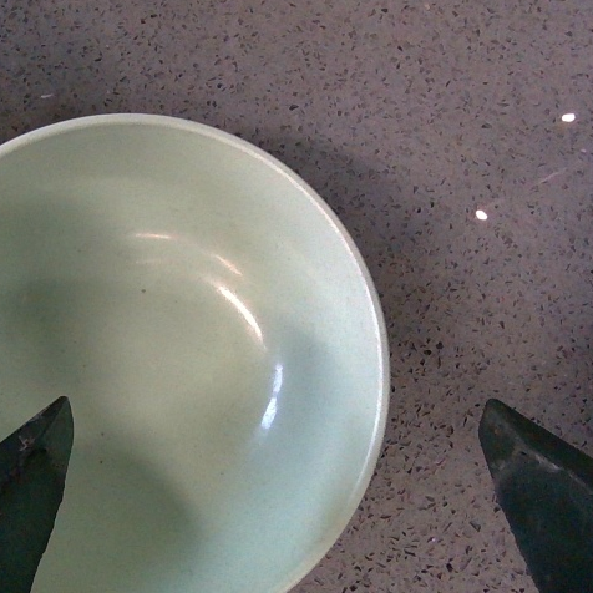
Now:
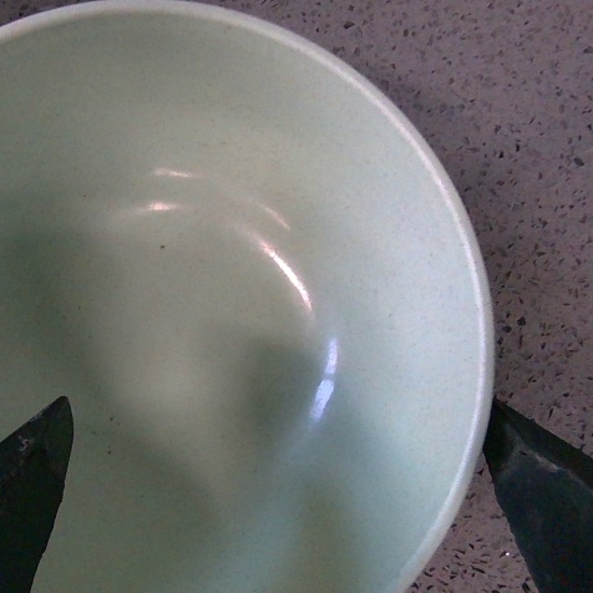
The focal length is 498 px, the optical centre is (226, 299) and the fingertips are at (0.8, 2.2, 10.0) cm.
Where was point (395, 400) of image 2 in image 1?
[328, 411]
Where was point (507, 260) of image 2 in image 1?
[426, 296]
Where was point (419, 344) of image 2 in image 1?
[342, 366]
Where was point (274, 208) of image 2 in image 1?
[233, 259]
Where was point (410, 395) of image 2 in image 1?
[338, 406]
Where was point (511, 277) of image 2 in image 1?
[430, 309]
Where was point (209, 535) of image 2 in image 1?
[185, 527]
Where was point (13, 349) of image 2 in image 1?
[21, 377]
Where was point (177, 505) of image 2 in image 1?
[159, 504]
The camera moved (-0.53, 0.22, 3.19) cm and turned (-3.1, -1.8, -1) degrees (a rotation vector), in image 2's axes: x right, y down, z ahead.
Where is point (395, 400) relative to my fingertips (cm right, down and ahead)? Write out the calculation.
Same point in image 1: (328, 411)
Lens distortion: small
Corrected for the turn = (328, 411) rotated by (3.1, 1.8, 1) degrees = (341, 386)
Disparity in x = 341 - 395 = -54 px
Pixels from centre = 341 - 226 = 115 px
Depth = (focal length × move right - pixels from centre × move ahead) / disparity = (498 × (-0.53) - 115 × 3.19) / (-54) = (-263.94 - 366.85) / (-54) = -630.79 / (-54) = 11.7 cm
Right of the camera = (x - centre x) × depth / focal length = (395 - 226) × 11.7 / 498 = 4.0 cm
Down from the camera = (y - centre y) × depth / focal length = (400 - 299) × 11.7 / 498 = 2.4 cm
From the fingertips = (right, down, depth) - fingertips = (4.0, 2.4, 11.7) - (0.8, 2.2, 10.0) = (3.2, 0.2, 1.7) cm
Would closing now pinch that exact spot? maybe
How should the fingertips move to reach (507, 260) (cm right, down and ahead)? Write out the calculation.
Same point in image 1: (426, 296)
Lens distortion: small
Corrected for the turn = (426, 296) rotated by (3.1, 1.8, 1) degrees = (445, 272)
Disparity in x = 445 - 507 = -62 px
Pixels from centre = 445 - 226 = 219 px
Depth = (focal length × move right - pixels from centre × move ahead) / disparity = (498 × (-0.53) - 219 × 3.19) / (-62) = (-263.94 - 698.61) / (-62) = -962.55 / (-62) = 15.5 cm
Right of the camera ≈ 8.9 cm
Down from the camera ≈ -1.2 cm
From the fingertips = (right, down, depth) - fingertips = (8.9, -1.2, 15.5) - (0.8, 2.2, 10.0) = (8.1, -3.4, 5.5) cm
Would closing now pinch that exact spot? no
